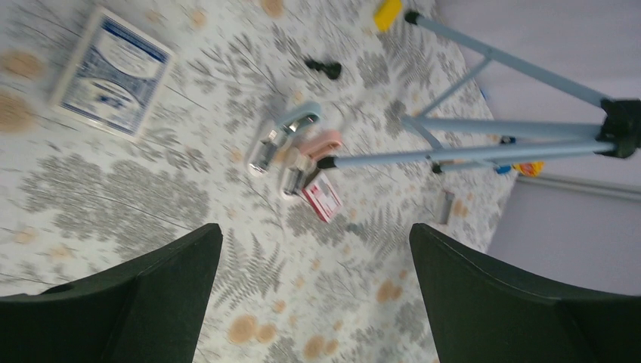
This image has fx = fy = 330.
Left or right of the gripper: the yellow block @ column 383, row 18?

right

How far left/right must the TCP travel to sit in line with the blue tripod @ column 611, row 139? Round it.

right 27 centimetres

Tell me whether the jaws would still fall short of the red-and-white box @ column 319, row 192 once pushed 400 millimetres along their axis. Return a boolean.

false

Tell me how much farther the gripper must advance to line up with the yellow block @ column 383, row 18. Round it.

~40 centimetres

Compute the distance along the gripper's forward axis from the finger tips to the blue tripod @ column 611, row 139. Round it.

~15 centimetres

